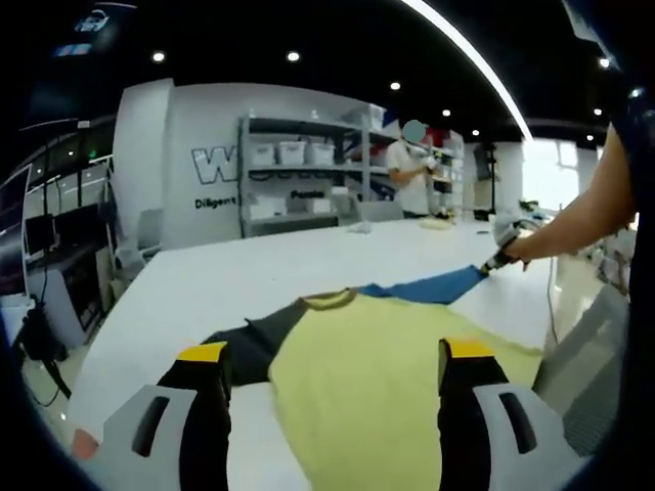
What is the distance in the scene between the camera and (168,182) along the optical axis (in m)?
1.968

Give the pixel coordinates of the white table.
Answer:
[205, 276]

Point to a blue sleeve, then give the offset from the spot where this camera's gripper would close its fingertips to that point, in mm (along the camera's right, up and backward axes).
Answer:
(430, 288), offset (240, -57, -357)

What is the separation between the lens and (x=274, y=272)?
2.045ft

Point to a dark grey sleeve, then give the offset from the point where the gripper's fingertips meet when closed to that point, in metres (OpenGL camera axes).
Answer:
[246,343], offset (-0.135, -0.108, -0.180)

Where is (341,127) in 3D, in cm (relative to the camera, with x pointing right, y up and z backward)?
(11.5, 146.1, -243.1)

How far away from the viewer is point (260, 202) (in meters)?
2.268

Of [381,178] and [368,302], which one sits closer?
[368,302]

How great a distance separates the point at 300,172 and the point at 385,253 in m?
2.391

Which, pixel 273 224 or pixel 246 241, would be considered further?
pixel 273 224

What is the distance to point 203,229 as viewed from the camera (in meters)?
2.325

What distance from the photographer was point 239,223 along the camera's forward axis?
2.565 metres

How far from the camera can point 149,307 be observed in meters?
0.372

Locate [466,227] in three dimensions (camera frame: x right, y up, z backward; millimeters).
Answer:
(933, 119, -1307)

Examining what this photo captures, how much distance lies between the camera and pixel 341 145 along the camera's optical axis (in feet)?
10.114

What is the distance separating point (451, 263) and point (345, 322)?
48.3 centimetres

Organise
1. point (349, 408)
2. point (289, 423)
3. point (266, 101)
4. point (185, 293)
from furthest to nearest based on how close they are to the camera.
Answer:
point (266, 101) → point (185, 293) → point (349, 408) → point (289, 423)

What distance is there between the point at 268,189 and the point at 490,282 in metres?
2.653

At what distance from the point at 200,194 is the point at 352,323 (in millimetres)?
2581

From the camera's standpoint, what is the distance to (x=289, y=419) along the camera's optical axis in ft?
0.575
